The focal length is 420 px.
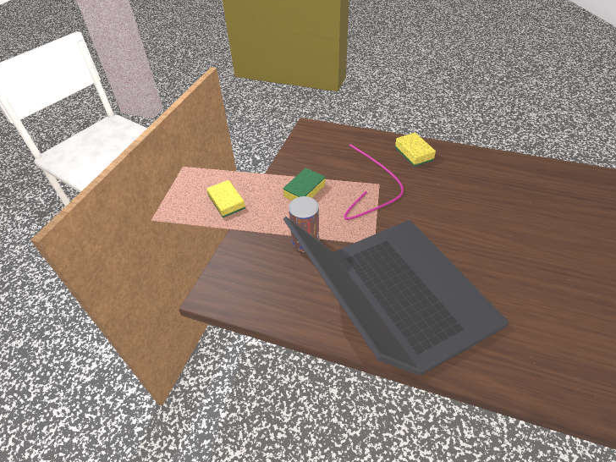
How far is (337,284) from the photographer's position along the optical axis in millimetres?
723

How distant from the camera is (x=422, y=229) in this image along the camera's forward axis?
1.02m

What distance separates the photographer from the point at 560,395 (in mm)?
741

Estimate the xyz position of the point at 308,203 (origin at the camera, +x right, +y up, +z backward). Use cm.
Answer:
(0.1, 6.0, -91.2)

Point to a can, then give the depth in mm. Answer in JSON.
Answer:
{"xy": [305, 217], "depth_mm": 890}

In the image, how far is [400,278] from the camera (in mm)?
906

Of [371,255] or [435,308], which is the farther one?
[371,255]

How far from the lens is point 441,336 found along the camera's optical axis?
0.81 metres

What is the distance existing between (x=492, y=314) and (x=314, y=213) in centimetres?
41.6

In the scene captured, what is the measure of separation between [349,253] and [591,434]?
1.773 ft

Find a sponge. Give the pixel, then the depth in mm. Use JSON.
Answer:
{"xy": [226, 198], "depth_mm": 1069}

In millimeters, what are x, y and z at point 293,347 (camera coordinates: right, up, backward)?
(-29, -232, -832)

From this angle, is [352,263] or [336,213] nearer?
[352,263]

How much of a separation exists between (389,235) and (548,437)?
39.75 inches

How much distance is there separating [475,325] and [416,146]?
1.837ft

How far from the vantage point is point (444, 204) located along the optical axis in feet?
3.53

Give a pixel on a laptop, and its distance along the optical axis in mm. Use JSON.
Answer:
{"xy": [404, 296], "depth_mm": 875}

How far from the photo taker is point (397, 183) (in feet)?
3.73

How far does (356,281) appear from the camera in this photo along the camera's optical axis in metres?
0.90

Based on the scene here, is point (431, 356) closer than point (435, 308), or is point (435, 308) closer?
point (431, 356)
